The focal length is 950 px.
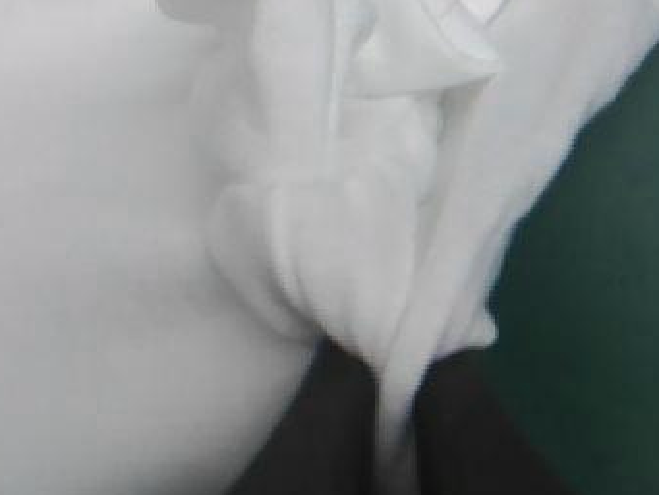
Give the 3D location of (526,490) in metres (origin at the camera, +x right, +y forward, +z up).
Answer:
(0.017, 0.084, -0.021)

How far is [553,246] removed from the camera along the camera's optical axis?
10.51 inches

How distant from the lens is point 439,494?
0.088 meters

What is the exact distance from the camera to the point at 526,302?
0.268m

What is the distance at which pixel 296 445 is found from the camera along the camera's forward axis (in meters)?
0.093

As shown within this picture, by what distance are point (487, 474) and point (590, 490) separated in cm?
19.4

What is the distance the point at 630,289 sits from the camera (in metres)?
0.263

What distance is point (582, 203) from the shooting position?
0.265 meters

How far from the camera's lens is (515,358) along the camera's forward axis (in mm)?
269

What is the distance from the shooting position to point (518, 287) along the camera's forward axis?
269 millimetres

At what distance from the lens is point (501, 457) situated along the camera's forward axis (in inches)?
3.55

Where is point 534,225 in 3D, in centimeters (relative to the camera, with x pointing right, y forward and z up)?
(5.8, 26.8, 0.6)

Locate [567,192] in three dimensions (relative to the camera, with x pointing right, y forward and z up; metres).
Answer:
(0.067, 0.266, 0.015)
